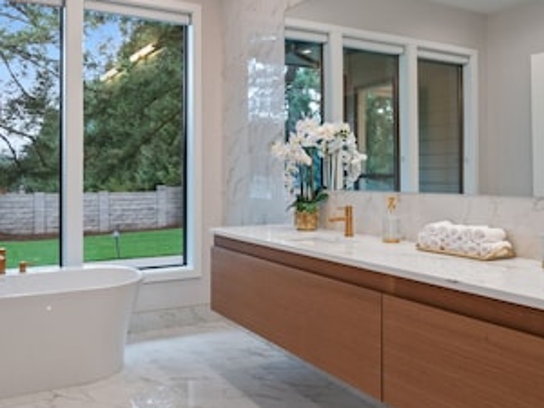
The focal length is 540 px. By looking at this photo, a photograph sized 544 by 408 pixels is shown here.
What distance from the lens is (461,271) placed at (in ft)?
5.65

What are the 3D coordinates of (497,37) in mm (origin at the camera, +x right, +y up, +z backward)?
(878, 655, -2097)

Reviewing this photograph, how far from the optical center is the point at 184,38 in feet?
13.3

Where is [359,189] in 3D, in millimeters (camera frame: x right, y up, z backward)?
(473, 84, -2926)

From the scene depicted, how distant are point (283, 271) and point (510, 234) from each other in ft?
3.04

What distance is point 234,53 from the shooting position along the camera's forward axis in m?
3.90

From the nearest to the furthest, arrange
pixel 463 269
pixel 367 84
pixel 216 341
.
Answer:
pixel 463 269 → pixel 367 84 → pixel 216 341

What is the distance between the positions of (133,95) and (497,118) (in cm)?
264

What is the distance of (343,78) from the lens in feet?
9.58

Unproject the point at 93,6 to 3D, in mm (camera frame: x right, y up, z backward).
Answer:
(-1247, 1381, -3645)

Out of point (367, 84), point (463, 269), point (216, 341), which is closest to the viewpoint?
point (463, 269)

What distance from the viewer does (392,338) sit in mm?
1773

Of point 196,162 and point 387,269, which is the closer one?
point 387,269

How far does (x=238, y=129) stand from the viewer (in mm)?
3883

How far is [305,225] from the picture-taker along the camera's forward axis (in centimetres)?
305

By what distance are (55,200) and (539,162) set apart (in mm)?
2972

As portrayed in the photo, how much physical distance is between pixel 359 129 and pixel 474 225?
2.90ft

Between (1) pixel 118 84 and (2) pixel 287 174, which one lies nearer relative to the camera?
(2) pixel 287 174

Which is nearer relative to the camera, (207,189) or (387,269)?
(387,269)

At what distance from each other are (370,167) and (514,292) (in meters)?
1.51

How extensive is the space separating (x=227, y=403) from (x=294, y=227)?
3.40 ft

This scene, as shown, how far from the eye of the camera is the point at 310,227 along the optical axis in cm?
306

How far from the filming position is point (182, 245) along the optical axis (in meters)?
4.11
